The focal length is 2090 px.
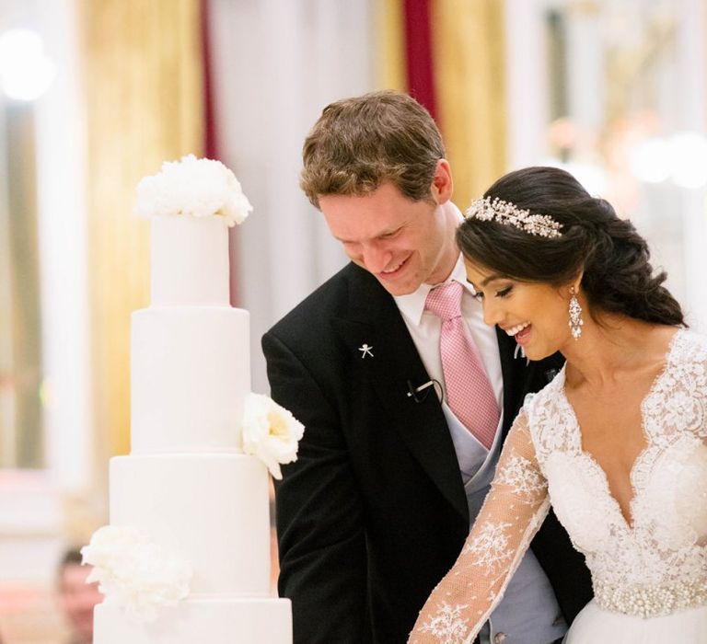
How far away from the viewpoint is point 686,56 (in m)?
11.9

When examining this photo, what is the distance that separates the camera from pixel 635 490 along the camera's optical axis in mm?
4387

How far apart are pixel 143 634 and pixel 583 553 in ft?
4.19

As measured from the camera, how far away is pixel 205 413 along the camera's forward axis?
394 centimetres

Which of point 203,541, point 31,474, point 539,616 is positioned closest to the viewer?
point 203,541

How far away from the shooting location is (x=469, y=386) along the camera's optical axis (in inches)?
190

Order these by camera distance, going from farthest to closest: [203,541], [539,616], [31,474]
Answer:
1. [31,474]
2. [539,616]
3. [203,541]

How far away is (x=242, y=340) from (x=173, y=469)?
33cm

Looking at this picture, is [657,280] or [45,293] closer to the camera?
[657,280]

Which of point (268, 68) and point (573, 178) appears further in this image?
point (268, 68)

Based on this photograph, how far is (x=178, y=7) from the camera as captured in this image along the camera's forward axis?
11183 mm

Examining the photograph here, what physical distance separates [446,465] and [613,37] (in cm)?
749

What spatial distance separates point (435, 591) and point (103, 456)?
257 inches

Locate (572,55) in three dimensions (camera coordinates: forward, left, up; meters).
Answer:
(11.87, -1.24, 1.51)

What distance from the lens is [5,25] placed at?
11.2 metres

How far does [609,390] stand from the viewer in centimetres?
449

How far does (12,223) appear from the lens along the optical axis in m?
11.1

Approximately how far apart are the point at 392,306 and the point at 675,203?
7.07 meters

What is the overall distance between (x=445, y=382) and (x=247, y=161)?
22.2ft

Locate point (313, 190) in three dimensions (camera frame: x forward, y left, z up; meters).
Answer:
(4.55, 0.09, 0.29)

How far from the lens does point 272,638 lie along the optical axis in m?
3.81

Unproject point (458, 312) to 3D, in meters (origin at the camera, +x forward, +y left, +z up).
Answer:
(4.85, -0.24, 0.02)

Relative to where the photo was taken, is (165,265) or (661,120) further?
(661,120)
